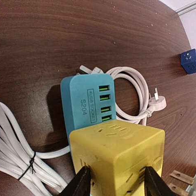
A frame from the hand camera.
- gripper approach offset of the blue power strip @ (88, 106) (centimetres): 5.3
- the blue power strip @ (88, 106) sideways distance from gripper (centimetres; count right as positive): -2.7
